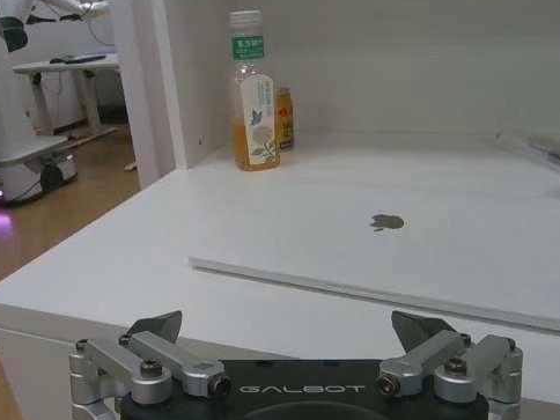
physical length of the orange juice bottle near 253,90: 20 centimetres
width of the orange juice bottle near 253,90: 5 centimetres
the orange juice bottle near 253,90 camera distance: 58 centimetres
